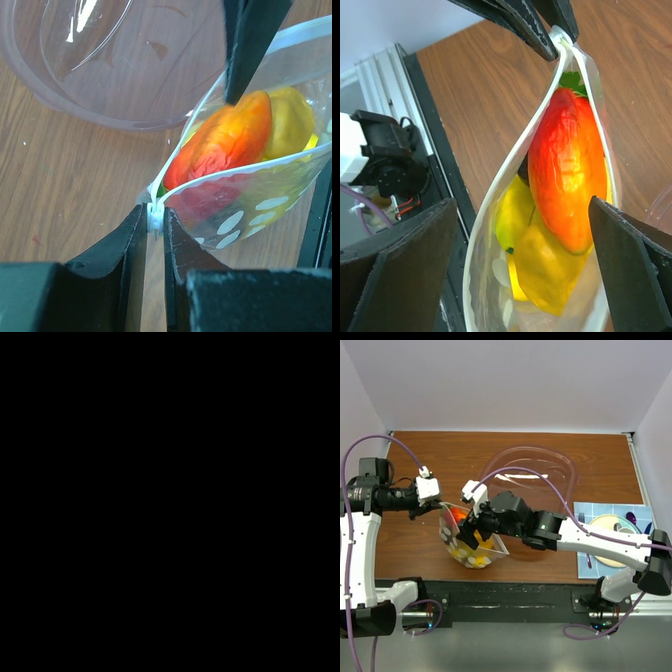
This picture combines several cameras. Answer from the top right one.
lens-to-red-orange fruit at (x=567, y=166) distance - 16.6 centimetres
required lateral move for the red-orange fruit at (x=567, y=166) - right
